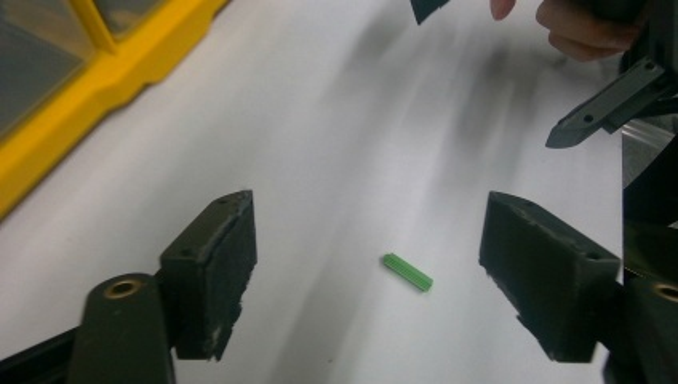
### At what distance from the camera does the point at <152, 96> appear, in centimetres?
About 19.3 centimetres

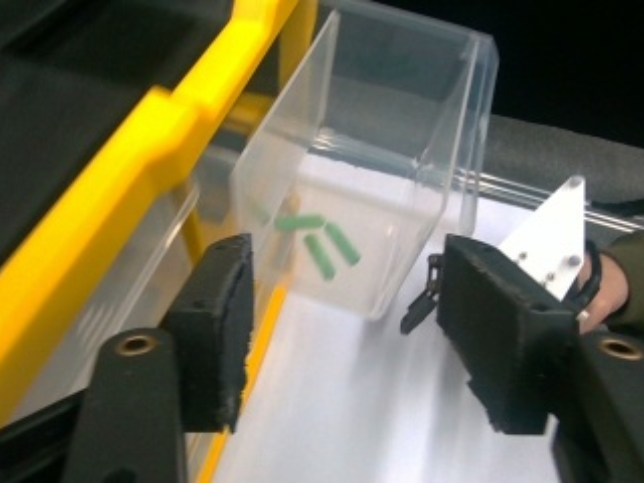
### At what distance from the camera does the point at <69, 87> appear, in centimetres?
About 12.2 centimetres

